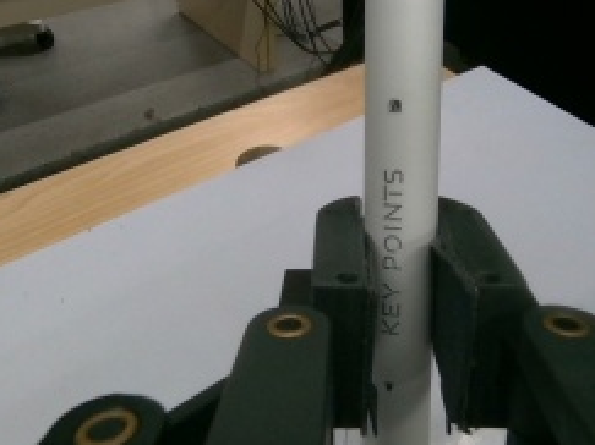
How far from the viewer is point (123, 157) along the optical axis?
45.1cm

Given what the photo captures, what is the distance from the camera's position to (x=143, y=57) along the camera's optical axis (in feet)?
5.811

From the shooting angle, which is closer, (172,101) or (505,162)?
(505,162)

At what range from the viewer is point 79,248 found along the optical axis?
13.84 inches

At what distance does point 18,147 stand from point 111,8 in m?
0.858

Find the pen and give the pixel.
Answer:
(405,165)

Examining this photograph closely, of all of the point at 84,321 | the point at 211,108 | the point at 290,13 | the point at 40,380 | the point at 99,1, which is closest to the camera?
the point at 40,380

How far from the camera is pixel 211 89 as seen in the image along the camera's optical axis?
163.3 centimetres

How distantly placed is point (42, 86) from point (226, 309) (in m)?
1.568

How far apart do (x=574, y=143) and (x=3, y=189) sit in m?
1.278

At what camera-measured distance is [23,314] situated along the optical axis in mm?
315

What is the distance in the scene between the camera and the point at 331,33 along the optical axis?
184.3cm

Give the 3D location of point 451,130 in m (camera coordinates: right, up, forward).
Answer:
(0.133, 0.079, 0.447)

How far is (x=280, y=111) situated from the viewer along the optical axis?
504 millimetres

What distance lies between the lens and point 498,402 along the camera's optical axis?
7.4cm

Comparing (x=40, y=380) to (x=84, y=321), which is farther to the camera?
(x=84, y=321)

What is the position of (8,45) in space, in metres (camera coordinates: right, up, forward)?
(-0.954, 0.590, 1.821)

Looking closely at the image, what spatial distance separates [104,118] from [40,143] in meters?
0.178
